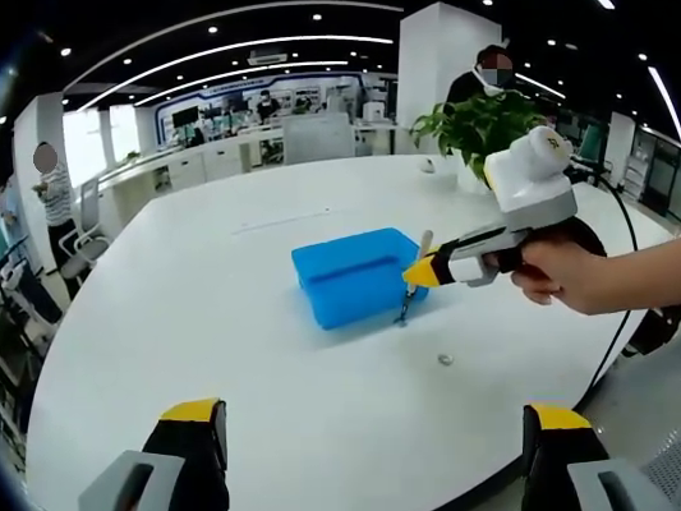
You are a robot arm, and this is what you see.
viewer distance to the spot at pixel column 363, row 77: 4417 millimeters.
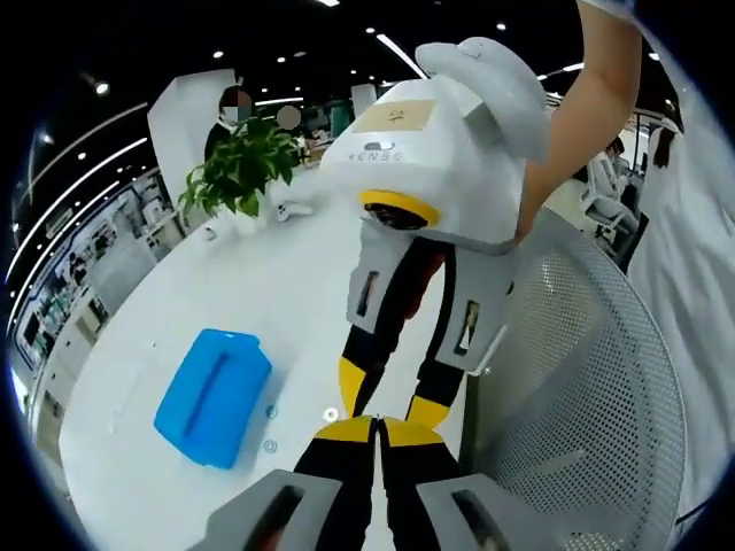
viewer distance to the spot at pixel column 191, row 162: 1688 millimeters.
